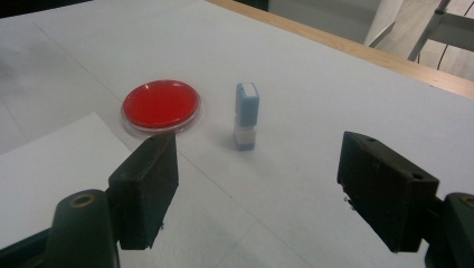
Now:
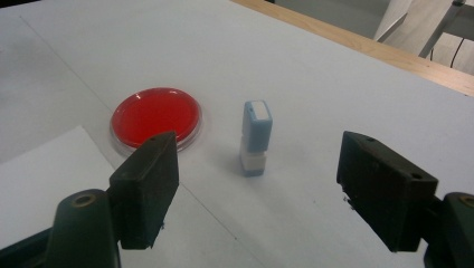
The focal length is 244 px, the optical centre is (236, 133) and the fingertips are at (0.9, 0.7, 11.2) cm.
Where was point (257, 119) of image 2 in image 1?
[246, 96]
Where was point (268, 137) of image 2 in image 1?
[257, 112]
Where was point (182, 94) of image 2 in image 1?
[184, 85]
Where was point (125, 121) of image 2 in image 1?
[134, 107]
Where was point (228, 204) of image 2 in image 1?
[224, 172]
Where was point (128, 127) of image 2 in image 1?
[136, 112]
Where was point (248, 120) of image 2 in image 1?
[239, 97]
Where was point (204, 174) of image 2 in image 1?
[203, 149]
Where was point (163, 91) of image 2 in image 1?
[167, 82]
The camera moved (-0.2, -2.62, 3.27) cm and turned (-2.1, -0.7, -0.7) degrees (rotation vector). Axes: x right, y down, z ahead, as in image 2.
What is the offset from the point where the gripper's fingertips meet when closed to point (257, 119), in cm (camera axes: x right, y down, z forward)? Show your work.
In image 1: (246, 96)
Lens distortion: small
Without the rotation = (246, 96) rotated by (2.1, 0.7, 0.7) degrees = (250, 87)
Parallax in y = 87 − 119 = -32 px
Pixels from centre = 87 − 133 = -46 px
Depth = (focal length × move down − pixels from centre × move ahead) ÷ parallax = (244 × (-2.62) − (-46) × 3.27) ÷ (-32) = (-639.28 − (-150.42)) ÷ (-32) = -488.86 ÷ (-32) = 15.3 cm
Right of the camera = (x − centre x) × depth ÷ focal length = (257 − 236) × 15.3 ÷ 244 = 1.3 cm
Down from the camera = (y − centre y) × depth ÷ focal length = (119 − 133) × 15.3 ÷ 244 = -0.9 cm
Offset = (right, down, depth) − fingertips = (1.3, -0.9, 15.3) − (0.9, 0.7, 11.2) = (0.4, -1.6, 4.1) cm
Between the fingers? no
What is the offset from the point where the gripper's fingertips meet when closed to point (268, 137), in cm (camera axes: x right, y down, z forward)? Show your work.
In image 1: (257, 112)
Lens distortion: small
Without the rotation = (257, 112) rotated by (2.1, 0.7, 0.7) degrees = (260, 103)
Parallax in y = 103 − 137 = -34 px
Pixels from centre = 103 − 133 = -30 px
Depth = (focal length × move down − pixels from centre × move ahead) ÷ parallax = (244 × (-2.62) − (-30) × 3.27) ÷ (-34) = (-639.28 − (-98.1)) ÷ (-34) = -541.18 ÷ (-34) = 15.9 cm
Right of the camera = (x − centre x) × depth ÷ focal length = (268 − 236) × 15.9 ÷ 244 = 2.1 cm
Down from the camera = (y − centre y) × depth ÷ focal length = (137 − 133) × 15.9 ÷ 244 = 0.3 cm
Offset = (right, down, depth) − fingertips = (2.1, 0.3, 15.9) − (0.9, 0.7, 11.2) = (1.2, -0.4, 4.7) cm
Between the fingers? no
